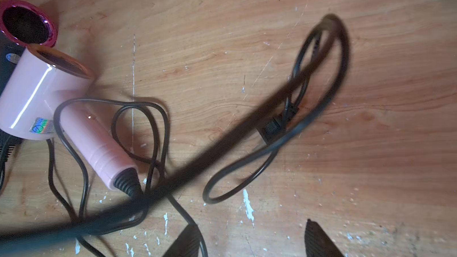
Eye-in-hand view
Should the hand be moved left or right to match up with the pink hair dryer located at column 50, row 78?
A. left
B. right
A. left
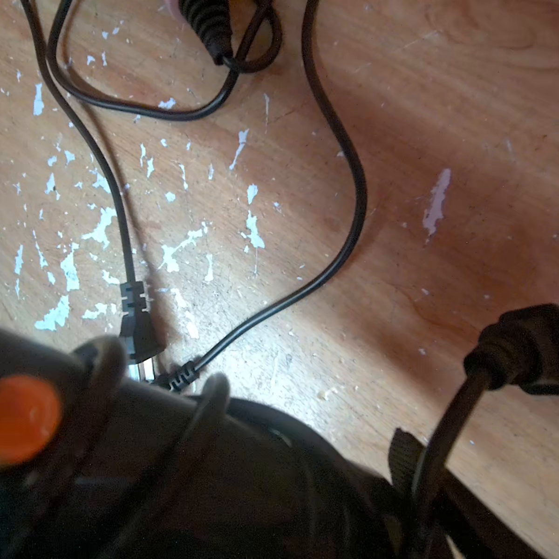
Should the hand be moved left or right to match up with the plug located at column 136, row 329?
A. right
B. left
B. left
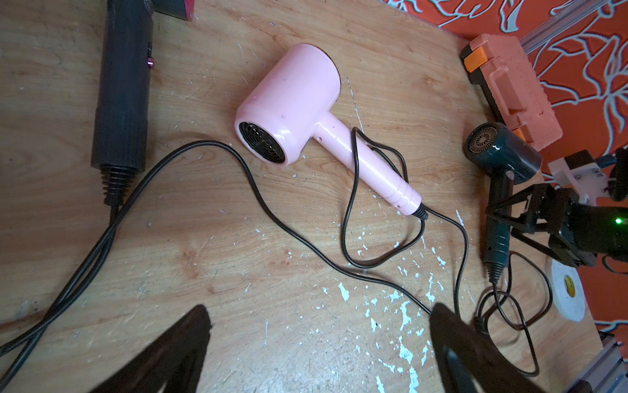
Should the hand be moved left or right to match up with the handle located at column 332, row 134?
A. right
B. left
A. right
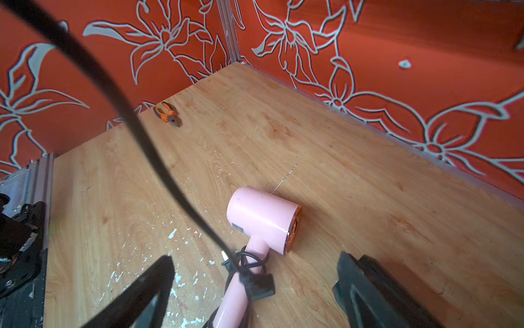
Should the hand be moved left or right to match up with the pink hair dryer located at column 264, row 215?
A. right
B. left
A. right
